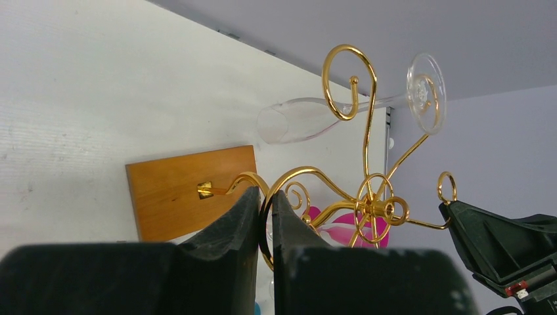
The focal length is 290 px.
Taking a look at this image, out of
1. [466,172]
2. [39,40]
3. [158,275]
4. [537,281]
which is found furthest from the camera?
[466,172]

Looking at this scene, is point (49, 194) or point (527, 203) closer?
point (49, 194)

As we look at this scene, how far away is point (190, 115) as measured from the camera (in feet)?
1.513

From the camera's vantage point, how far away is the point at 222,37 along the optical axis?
1.648 ft

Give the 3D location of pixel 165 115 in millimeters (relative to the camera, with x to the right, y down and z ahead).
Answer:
(-170, -69, 435)

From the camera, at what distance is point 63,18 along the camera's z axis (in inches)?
13.87

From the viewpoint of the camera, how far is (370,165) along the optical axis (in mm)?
815

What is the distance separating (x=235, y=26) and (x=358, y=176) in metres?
0.489

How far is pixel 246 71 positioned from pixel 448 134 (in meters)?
0.621

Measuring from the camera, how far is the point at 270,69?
57.5 centimetres

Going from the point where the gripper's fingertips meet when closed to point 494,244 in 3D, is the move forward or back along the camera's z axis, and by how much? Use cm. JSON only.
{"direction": "forward", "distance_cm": 12.8}

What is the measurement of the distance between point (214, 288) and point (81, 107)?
406 mm

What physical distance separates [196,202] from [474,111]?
765 millimetres

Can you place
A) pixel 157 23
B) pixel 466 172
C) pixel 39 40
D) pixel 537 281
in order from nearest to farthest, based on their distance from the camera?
pixel 537 281 < pixel 39 40 < pixel 157 23 < pixel 466 172

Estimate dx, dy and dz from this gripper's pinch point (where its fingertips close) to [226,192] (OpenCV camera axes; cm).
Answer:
(-7.8, 3.6, 32.5)

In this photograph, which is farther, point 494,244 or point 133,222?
point 133,222

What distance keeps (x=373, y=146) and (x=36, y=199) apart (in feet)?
2.483

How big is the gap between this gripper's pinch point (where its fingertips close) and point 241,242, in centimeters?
7.3

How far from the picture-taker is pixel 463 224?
28.5 centimetres

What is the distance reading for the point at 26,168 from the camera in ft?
1.079

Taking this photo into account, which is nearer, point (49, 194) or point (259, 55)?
point (49, 194)

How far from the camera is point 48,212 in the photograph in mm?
341

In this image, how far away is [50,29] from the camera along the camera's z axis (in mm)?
344

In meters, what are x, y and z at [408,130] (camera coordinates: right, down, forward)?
(0.418, -0.096, 0.896)

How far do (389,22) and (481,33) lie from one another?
0.160 metres

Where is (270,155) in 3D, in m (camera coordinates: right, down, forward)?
(-0.013, -0.012, 0.571)

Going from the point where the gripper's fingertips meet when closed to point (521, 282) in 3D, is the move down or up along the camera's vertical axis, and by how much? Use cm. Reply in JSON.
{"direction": "down", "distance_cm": 9.6}
